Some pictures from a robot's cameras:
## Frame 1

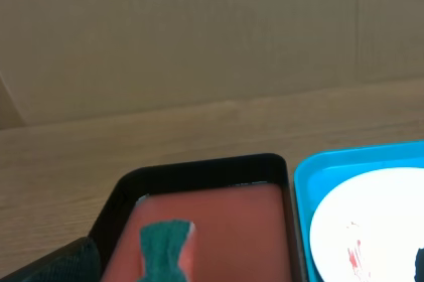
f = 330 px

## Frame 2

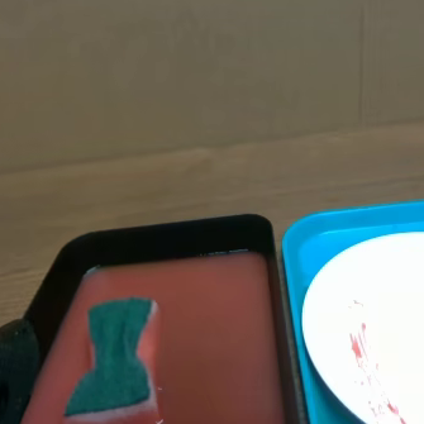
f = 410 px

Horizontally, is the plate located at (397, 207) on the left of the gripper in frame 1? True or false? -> false
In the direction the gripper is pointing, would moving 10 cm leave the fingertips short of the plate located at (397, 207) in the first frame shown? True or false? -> true
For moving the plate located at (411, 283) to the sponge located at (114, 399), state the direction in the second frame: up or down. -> down
